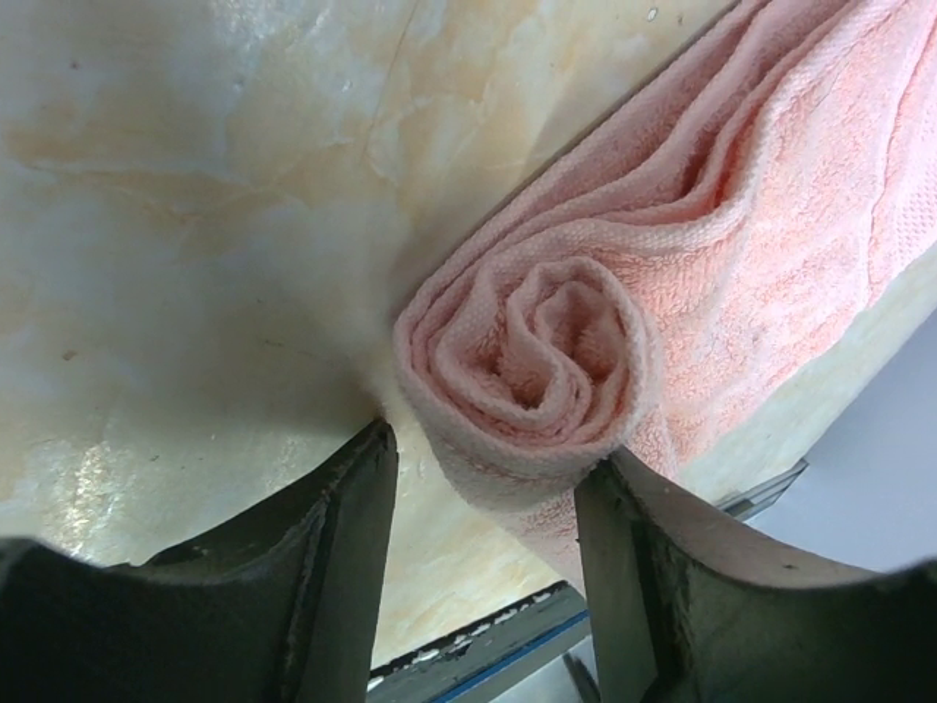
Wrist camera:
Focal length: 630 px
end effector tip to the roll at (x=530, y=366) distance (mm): 32
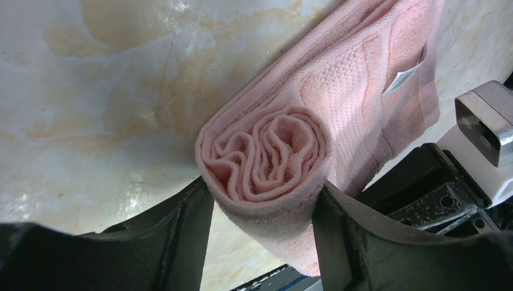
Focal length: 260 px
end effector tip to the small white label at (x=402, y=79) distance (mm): 143
